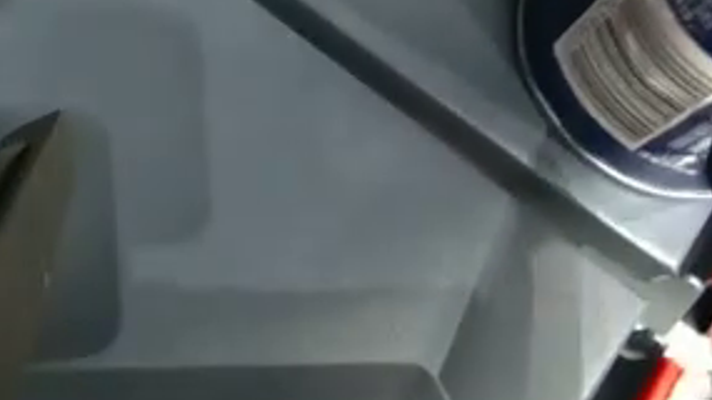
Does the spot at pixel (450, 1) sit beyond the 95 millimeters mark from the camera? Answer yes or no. yes
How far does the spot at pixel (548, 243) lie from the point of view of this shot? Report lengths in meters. About 0.161 meters.
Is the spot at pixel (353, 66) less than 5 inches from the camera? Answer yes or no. no
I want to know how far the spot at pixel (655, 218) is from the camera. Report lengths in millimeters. Roughly 166 millimeters from the viewpoint.
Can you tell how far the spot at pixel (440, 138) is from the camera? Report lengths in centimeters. 16.4 centimeters, roughly.
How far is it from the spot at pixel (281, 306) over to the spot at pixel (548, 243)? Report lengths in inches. It comes to 2.1 inches.
